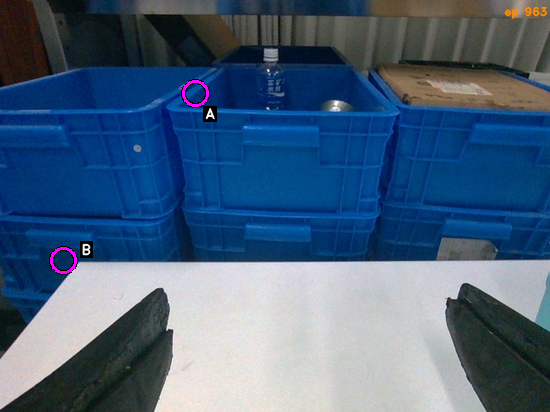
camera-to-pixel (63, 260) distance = 54.9 cm
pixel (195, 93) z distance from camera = 55.4 cm
